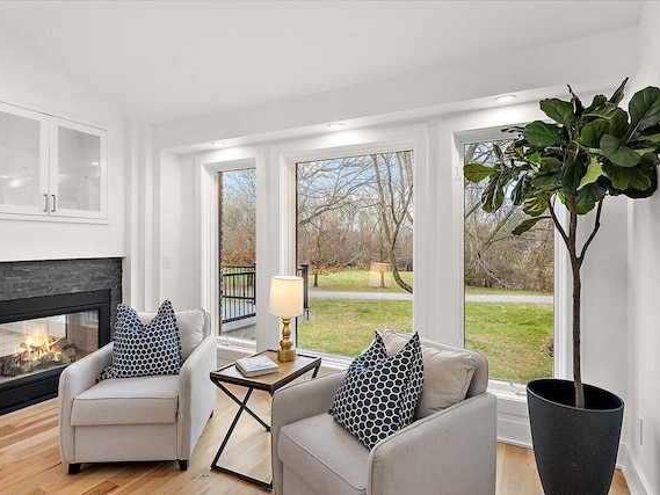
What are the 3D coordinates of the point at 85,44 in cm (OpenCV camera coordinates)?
(-176, -146, 310)

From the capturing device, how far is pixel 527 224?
2238 millimetres

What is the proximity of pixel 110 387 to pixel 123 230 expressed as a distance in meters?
1.89

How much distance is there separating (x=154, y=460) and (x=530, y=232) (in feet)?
8.50

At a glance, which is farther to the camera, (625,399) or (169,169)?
(169,169)

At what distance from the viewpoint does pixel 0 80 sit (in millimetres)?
3001

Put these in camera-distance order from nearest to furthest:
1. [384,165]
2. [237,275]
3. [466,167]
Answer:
[466,167] < [384,165] < [237,275]

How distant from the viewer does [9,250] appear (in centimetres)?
304

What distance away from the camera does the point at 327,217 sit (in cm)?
354

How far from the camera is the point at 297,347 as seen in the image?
3657 mm

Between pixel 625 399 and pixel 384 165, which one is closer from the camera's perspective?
pixel 625 399

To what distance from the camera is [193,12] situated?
2.64m

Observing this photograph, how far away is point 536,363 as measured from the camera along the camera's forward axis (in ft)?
9.15

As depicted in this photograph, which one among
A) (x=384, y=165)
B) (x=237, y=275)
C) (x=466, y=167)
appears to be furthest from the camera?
(x=237, y=275)

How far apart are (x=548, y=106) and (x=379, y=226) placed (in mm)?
1581

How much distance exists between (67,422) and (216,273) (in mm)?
2055

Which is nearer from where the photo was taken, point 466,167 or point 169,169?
point 466,167

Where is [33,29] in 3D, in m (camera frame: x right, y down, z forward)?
(-2.09, -1.53, 3.02)

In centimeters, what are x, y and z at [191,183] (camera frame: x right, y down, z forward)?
(-132, -61, 415)

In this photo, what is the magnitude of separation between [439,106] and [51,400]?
3.59m

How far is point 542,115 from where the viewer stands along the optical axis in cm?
265

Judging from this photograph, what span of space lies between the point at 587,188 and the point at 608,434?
39.0 inches

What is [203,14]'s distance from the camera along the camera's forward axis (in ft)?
8.67
